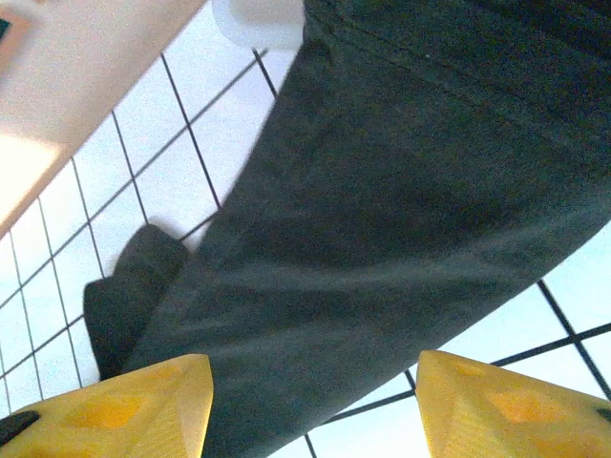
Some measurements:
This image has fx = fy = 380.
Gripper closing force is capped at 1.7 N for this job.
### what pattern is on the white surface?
Dark grid lines, like tiles

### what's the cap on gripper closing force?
1.7 N

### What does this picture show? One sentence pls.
A wrist camera view of yellow gripper fingers over dark fabric lying on a white gridded surface.

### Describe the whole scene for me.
A large piece of dark fabric is spread diagonally across a white surface marked with dark grid lines. Two yellow gripper fingers come in from the bottom corners. A pale beige surface or panel fills the upper left, and part of a whitish object shows at the top edge.

### Depth comparison between point (32,135) and the dark cloth at (401,191): which is farther?
Point (32,135), I'd say.

